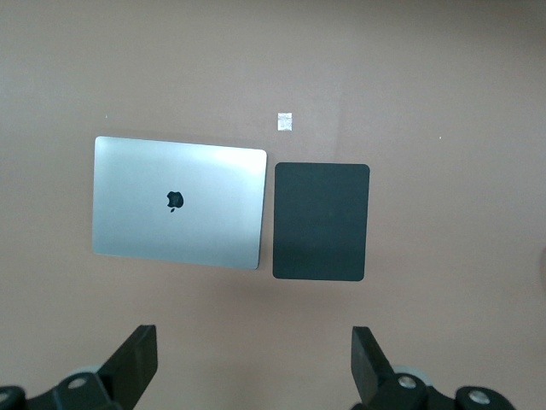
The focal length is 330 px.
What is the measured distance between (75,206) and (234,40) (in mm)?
410

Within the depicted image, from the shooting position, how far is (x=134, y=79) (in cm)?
57.3

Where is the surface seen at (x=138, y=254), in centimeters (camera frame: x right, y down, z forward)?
(-25.0, 8.3, 60.1)

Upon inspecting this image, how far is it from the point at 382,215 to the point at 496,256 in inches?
8.37

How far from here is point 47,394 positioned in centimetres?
10.7

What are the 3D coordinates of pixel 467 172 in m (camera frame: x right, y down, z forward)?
(0.330, -0.061, 0.563)

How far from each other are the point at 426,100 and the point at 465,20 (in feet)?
0.46

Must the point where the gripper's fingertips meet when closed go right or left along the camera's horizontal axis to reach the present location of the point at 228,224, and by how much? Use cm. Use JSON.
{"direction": "left", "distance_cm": 7.3}

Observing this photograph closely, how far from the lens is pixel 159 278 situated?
1.992 feet

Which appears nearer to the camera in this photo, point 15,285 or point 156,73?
point 156,73

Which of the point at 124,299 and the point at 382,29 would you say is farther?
the point at 124,299

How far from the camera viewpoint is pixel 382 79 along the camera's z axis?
55.3cm

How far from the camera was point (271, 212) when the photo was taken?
1.918 ft

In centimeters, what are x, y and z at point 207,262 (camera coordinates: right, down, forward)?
(-12.2, 9.7, 59.4)

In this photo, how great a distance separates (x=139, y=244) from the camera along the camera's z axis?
1.962ft

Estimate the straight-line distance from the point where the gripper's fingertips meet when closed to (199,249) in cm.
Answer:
44.6

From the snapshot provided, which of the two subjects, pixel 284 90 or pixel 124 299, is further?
pixel 124 299

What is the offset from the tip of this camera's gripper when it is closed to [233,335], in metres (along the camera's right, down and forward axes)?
(-0.068, 0.172, 0.448)

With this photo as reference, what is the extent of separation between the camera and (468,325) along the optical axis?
59.0 centimetres

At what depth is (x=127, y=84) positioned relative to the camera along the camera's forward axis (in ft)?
1.88

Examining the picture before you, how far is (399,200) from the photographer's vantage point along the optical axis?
0.57 meters

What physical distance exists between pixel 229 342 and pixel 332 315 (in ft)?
0.64

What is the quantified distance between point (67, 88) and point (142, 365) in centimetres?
61.0

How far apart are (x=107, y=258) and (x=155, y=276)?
9.5 cm

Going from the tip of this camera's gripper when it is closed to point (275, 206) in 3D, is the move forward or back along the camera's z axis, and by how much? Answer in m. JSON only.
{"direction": "forward", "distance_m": 0.419}
